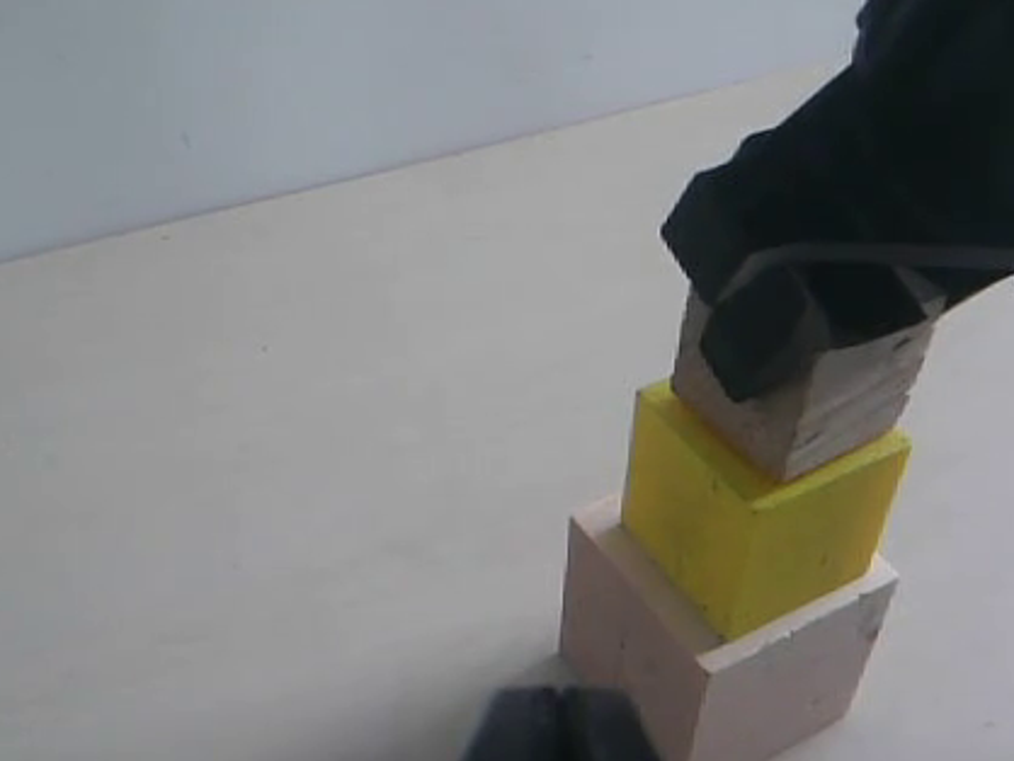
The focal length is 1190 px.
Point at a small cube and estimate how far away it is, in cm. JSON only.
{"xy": [721, 706], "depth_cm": 38.2}
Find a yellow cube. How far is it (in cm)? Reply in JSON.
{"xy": [748, 544], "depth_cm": 33.7}
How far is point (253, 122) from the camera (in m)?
0.65
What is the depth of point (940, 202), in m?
0.26
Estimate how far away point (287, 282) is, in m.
0.62
